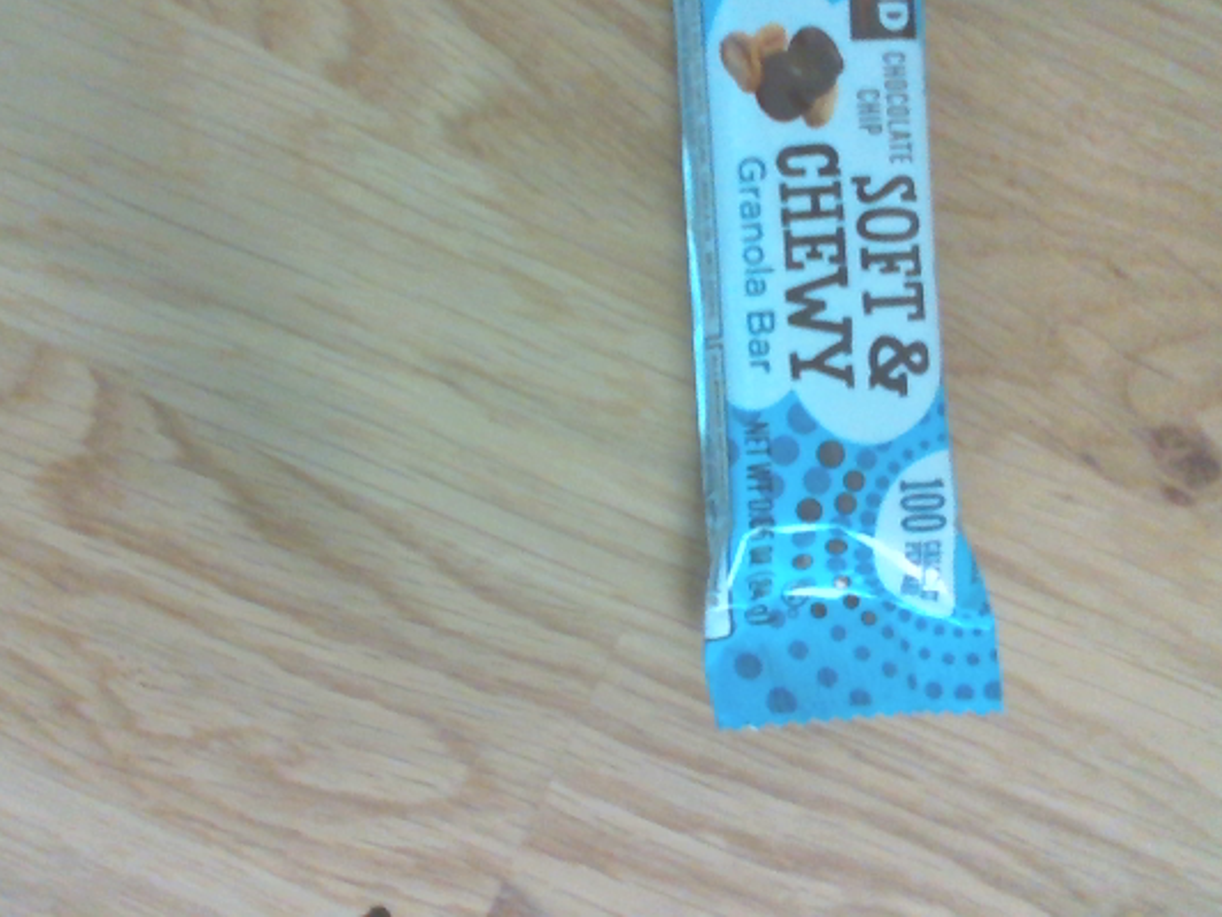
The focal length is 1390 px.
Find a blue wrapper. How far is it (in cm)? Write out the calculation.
Location: (848, 596)
Edge pixels: (693, 271), (934, 257)
Size in the image = √((934 - 693)² + (271 - 257)²) = 241 px
Real size ≈ 3.2 cm
Depth = focal length × real size / size in the image = 1390 × 3.2 / 241 = 18.5 cm
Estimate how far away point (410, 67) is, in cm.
20.3
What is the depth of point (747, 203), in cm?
18.9
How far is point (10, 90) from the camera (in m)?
0.20
